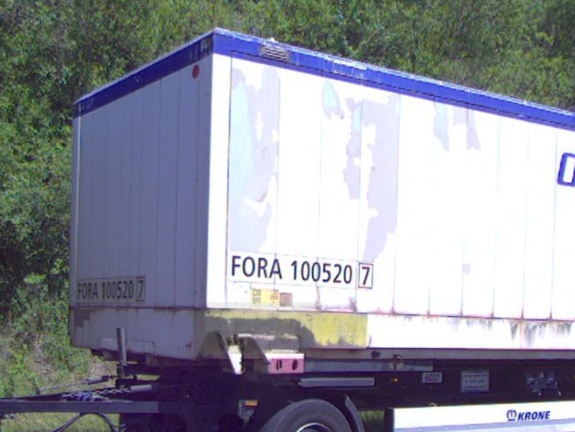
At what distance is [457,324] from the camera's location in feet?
24.6

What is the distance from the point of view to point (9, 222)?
5.29 m

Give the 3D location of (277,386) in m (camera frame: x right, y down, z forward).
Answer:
(-0.09, 1.48, 7.62)

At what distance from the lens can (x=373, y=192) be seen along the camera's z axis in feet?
23.0

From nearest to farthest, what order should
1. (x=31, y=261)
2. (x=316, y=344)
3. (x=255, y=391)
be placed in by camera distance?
(x=31, y=261), (x=316, y=344), (x=255, y=391)

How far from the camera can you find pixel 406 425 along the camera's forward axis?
722 centimetres

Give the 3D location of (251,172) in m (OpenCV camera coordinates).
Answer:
(-0.33, -0.35, 7.45)

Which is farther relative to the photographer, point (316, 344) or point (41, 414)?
point (316, 344)

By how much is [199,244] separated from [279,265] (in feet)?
4.43

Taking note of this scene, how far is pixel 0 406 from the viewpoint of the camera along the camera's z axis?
5378 mm

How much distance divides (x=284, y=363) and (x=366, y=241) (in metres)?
1.40

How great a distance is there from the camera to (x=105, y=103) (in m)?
5.67

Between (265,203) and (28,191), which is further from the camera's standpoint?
(265,203)

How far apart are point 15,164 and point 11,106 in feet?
1.14

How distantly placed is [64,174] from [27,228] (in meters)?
0.45

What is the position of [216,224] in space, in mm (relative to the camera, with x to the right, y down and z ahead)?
(-672, 81, 7953)

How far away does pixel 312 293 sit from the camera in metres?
6.69

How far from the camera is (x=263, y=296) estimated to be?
722 cm

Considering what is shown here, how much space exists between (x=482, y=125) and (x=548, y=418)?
9.33ft

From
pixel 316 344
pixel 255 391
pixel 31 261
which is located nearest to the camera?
pixel 31 261

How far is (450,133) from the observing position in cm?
759

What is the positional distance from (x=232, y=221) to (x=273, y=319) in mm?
1085

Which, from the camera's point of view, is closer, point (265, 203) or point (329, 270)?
point (329, 270)
